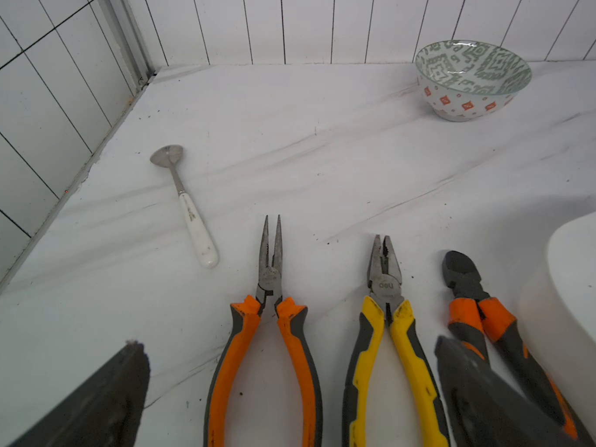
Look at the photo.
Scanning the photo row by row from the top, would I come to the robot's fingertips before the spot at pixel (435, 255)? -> no
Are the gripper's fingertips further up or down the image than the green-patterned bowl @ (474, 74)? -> down
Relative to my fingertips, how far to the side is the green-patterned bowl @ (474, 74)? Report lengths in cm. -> right: 24 centimeters
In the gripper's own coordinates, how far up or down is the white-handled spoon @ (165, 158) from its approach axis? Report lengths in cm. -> down: 4 centimeters
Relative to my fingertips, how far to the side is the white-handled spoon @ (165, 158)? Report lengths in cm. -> left: 13 centimeters
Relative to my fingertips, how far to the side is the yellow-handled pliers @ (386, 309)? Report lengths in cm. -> right: 7 centimeters
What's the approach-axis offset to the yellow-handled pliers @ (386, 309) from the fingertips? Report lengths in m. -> 0.09 meters
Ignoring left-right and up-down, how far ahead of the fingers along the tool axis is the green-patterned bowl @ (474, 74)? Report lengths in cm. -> 33 centimeters
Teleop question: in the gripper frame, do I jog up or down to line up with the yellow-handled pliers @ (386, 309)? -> down
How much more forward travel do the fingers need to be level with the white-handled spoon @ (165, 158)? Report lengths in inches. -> 10 inches
